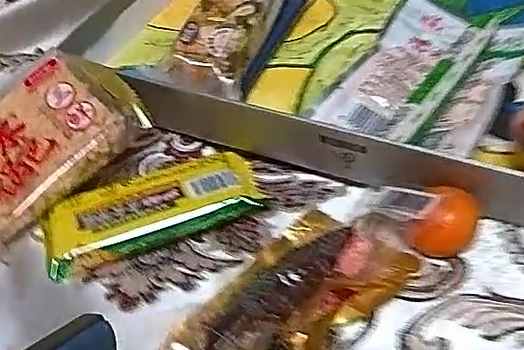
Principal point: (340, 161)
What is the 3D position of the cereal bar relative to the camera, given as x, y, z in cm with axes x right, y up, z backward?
(-6.0, 7.7, -37.5)

